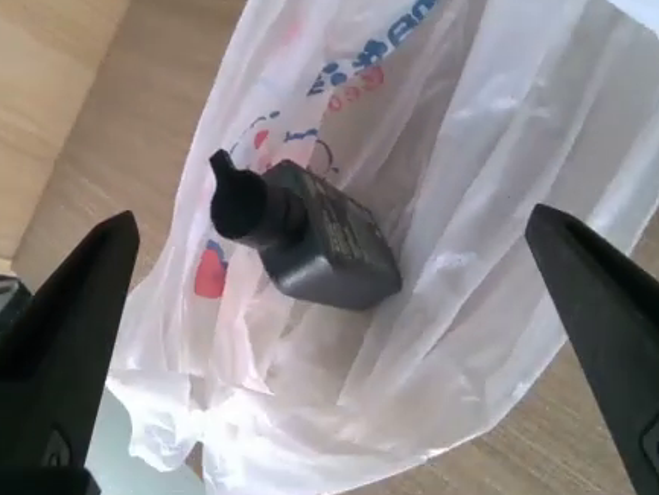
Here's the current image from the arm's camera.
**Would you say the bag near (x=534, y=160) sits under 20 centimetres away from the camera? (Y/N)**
N.

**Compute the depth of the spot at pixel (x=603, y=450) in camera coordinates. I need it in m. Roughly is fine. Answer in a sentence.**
Seen from the camera, the spot at pixel (x=603, y=450) lies at a depth of 0.23 metres.

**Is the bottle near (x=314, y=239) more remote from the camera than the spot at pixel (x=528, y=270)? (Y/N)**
N.

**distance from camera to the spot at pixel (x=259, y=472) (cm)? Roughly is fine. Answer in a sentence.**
The spot at pixel (x=259, y=472) has a depth from the camera of 23 centimetres.

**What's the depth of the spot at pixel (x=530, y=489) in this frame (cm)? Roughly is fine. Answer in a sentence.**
The camera is separated from the spot at pixel (x=530, y=489) by 24 centimetres.

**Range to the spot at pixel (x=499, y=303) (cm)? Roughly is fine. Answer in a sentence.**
Measured from the camera, the spot at pixel (x=499, y=303) is 25 centimetres away.

